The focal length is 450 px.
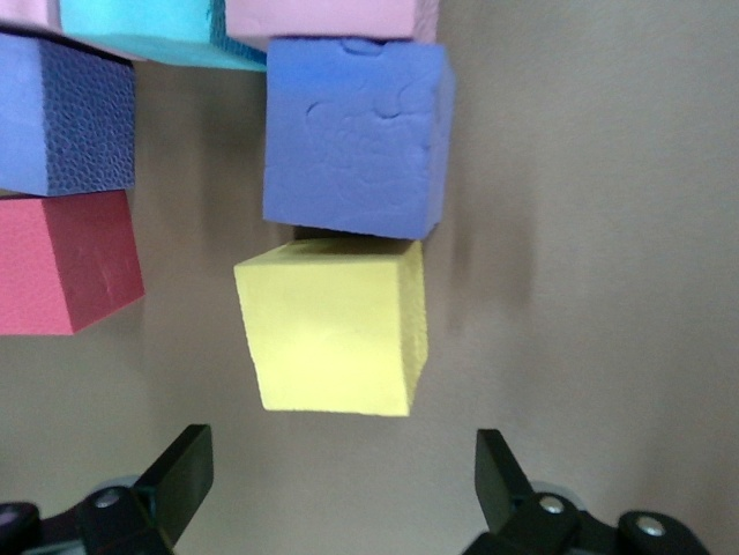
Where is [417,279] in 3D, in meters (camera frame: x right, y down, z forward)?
(0.018, -0.001, 0.186)

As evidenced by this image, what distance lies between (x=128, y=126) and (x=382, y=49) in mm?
151

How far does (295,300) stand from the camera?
5.76 inches

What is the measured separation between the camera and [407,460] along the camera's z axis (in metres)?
0.238

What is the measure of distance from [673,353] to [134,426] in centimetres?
29.9

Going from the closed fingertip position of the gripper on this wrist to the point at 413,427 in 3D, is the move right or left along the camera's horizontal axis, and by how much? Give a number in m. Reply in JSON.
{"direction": "right", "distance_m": 0.031}

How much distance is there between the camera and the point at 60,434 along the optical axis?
0.971 ft

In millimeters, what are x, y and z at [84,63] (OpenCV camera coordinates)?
(-121, -92, 186)

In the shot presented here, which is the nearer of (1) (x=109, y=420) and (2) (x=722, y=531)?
(2) (x=722, y=531)

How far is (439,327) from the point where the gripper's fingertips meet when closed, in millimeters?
77

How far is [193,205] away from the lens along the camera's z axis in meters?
0.230

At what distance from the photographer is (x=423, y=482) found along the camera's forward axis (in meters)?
0.239

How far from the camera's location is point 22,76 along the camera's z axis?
0.547 ft

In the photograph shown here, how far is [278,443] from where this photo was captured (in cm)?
25.5

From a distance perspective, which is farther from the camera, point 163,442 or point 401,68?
point 163,442

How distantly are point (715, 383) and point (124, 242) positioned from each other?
0.289 meters

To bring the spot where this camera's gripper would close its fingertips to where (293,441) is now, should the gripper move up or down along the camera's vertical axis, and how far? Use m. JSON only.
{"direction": "down", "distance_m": 0.027}

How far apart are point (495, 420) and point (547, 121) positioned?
5.46 inches

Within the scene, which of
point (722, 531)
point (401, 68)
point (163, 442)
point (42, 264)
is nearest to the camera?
point (401, 68)

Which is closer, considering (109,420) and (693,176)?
(693,176)

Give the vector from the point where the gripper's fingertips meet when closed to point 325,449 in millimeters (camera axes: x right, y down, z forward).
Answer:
(-16, 30, 84)

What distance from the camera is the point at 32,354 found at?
28.3 cm

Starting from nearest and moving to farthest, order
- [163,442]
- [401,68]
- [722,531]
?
[401,68] → [722,531] → [163,442]

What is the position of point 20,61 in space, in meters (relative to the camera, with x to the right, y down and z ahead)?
(-0.131, -0.082, 0.165)

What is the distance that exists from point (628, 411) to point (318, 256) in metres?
0.159

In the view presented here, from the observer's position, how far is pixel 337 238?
0.204 meters

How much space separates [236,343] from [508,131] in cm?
17.3
